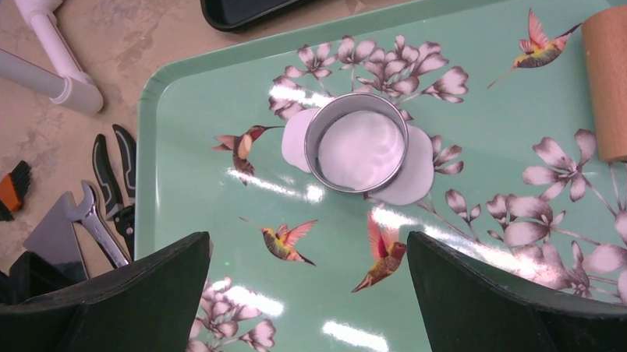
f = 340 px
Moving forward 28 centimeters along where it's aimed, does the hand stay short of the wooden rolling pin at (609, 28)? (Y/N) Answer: N
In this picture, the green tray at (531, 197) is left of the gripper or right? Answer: right
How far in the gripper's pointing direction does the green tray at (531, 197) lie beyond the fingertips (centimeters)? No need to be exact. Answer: 9
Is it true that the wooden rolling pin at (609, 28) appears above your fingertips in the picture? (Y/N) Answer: Y
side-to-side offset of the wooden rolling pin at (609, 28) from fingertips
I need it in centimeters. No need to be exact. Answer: right 21
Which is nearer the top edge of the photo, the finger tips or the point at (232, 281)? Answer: the finger tips
